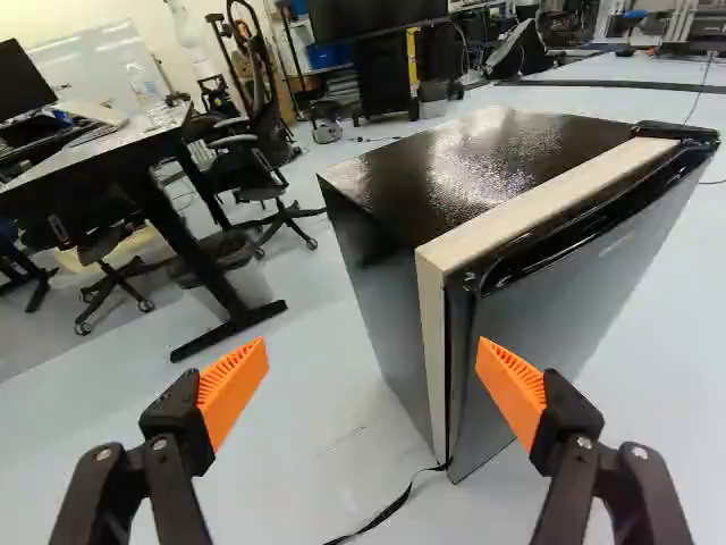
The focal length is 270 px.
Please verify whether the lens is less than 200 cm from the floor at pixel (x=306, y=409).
yep
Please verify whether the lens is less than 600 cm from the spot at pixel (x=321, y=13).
yep
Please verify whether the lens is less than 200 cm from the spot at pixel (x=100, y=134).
yep
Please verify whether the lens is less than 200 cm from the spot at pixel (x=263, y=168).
yep
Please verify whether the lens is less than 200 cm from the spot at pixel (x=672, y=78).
nope
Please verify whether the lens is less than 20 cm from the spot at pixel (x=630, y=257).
nope
